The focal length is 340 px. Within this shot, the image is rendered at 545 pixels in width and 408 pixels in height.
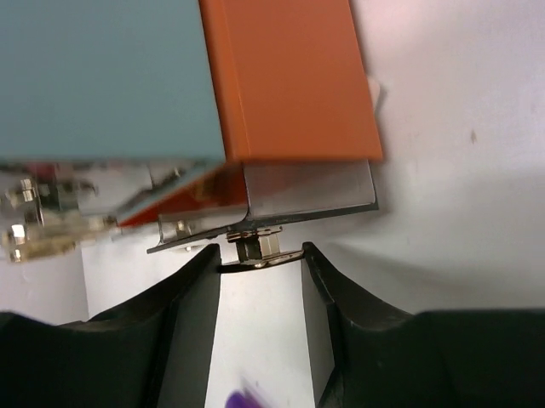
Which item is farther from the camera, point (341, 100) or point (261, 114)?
point (341, 100)

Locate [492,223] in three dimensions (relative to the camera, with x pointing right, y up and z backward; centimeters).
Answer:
(7.1, -0.6, -10.9)

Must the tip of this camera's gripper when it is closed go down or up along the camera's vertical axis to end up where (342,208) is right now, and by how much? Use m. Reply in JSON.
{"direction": "up", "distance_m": 0.018}

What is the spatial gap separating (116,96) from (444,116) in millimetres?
105

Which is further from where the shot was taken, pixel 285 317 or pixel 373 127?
pixel 285 317

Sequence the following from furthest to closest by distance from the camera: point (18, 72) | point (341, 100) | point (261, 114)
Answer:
point (341, 100) > point (261, 114) > point (18, 72)

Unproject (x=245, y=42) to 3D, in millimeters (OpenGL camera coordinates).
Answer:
(-8, 48, -98)

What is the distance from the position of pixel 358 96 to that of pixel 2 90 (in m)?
0.11

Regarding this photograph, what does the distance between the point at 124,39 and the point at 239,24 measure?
3.5 centimetres

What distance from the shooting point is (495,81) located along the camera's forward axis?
0.10m

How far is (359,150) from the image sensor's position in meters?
0.12

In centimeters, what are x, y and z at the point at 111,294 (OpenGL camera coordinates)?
(-27.3, -14.8, -56.0)

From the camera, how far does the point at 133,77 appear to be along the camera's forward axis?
3.03 inches

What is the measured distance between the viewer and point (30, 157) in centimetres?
6.2

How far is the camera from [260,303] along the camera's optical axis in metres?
0.22

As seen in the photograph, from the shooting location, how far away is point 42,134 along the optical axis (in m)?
0.06

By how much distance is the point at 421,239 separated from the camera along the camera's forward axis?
0.13m

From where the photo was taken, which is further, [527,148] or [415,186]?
[415,186]

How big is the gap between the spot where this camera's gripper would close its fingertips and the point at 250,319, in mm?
98

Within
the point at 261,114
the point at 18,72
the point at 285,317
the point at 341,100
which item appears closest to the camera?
the point at 18,72

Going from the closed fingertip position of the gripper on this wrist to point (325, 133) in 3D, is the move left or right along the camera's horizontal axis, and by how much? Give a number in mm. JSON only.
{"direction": "right", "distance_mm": 23}

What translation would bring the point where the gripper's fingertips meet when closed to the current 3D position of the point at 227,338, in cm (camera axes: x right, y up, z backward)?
(-3.0, -8.2, -10.8)

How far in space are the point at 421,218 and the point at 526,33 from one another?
65 mm

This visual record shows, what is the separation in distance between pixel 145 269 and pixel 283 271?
261 mm

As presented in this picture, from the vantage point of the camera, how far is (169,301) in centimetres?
8.4

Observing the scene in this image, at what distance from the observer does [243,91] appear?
0.309 ft

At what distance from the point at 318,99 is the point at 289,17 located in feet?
0.09
